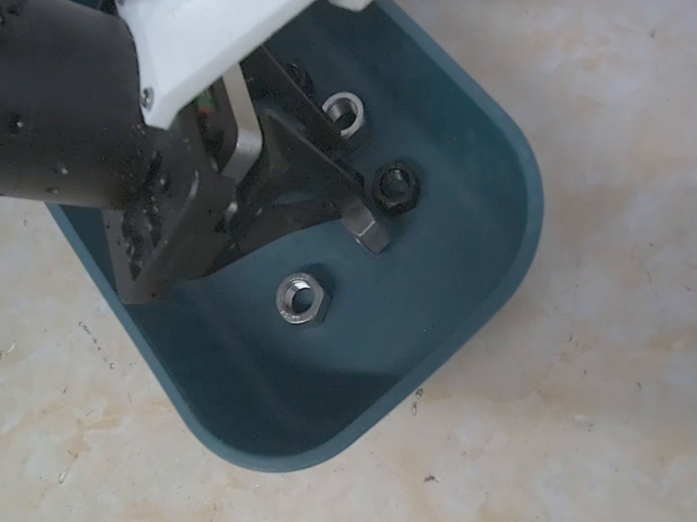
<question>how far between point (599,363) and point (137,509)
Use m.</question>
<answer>0.234 m</answer>
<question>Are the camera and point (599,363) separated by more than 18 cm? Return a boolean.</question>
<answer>True</answer>
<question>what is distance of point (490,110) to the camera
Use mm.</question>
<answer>209 mm</answer>
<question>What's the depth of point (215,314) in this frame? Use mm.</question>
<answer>282 mm</answer>
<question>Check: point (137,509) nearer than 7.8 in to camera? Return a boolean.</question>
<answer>False</answer>
